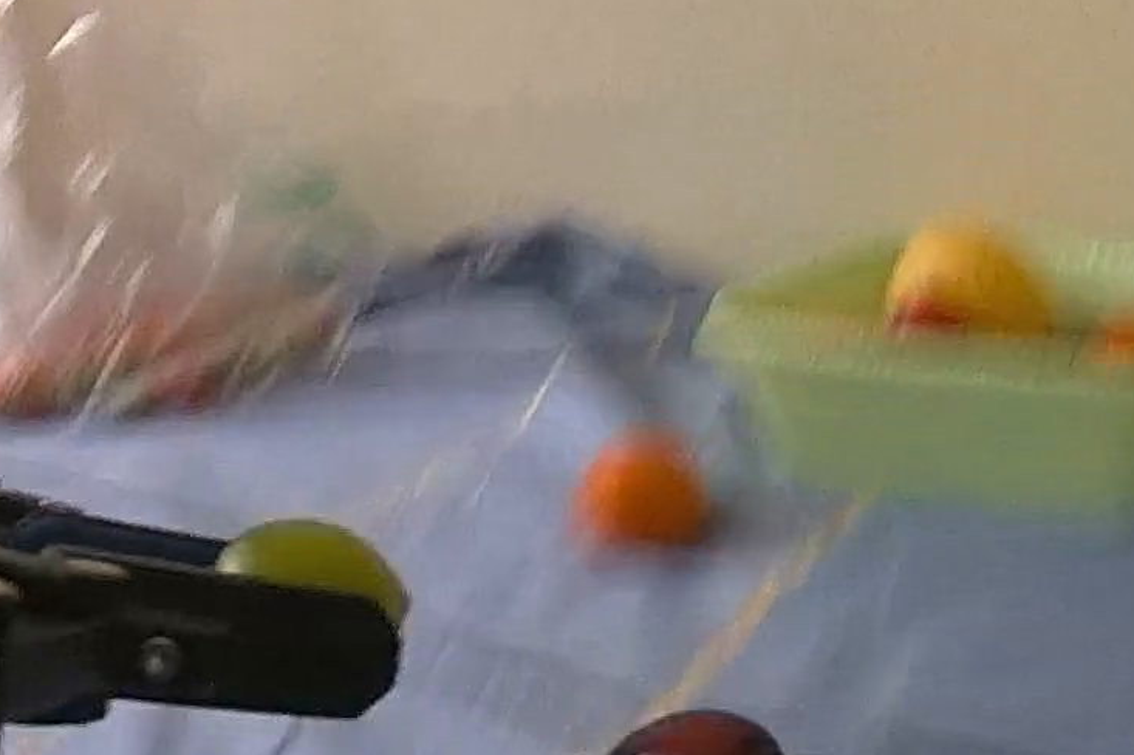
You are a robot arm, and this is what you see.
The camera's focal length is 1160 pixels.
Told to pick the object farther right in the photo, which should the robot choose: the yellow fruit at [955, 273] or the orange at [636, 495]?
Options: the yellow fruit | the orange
the yellow fruit
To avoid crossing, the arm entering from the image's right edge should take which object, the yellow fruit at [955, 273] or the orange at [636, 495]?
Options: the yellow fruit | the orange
the yellow fruit
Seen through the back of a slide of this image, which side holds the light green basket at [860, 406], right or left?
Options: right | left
left
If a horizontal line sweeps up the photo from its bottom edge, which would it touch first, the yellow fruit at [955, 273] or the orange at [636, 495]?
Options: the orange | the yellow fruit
the orange
